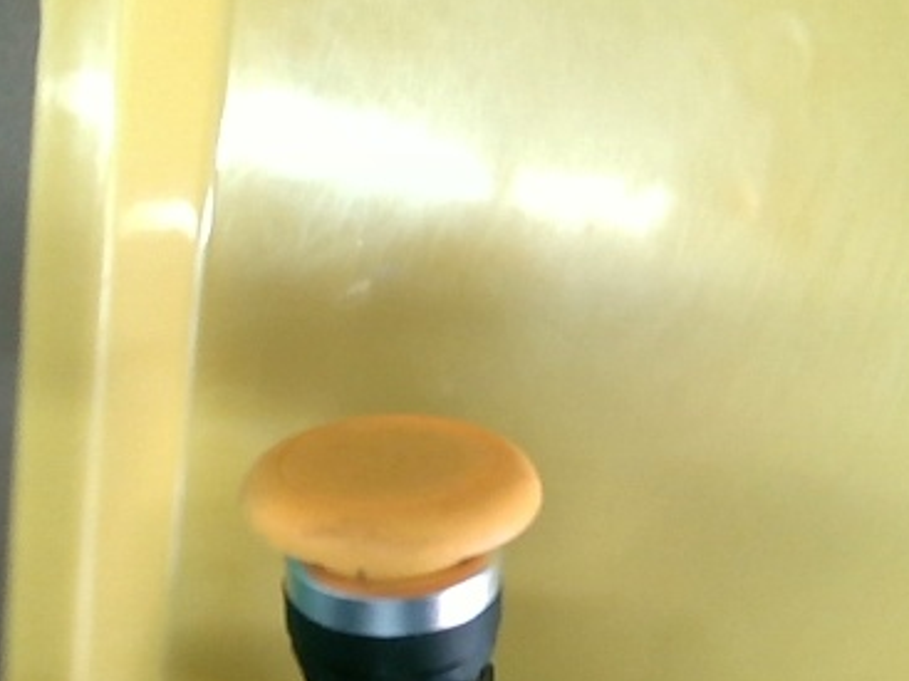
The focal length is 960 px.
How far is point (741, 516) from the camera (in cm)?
20.9
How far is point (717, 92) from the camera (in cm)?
19.1
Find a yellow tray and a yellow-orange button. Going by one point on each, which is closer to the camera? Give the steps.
Yellow tray: at (776, 169), depth ≈ 19.5 cm
Yellow-orange button: at (380, 501), depth ≈ 12.0 cm
Depths: 12.0 < 19.5
Answer: yellow-orange button
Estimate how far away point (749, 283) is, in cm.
19.9
